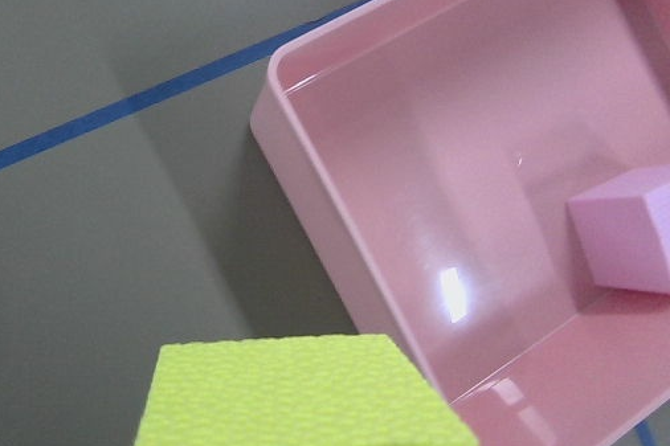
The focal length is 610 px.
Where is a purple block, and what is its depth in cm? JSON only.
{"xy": [621, 217], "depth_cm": 37.4}
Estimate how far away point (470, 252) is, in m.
0.398
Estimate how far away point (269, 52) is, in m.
0.385
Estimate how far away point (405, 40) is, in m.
0.401
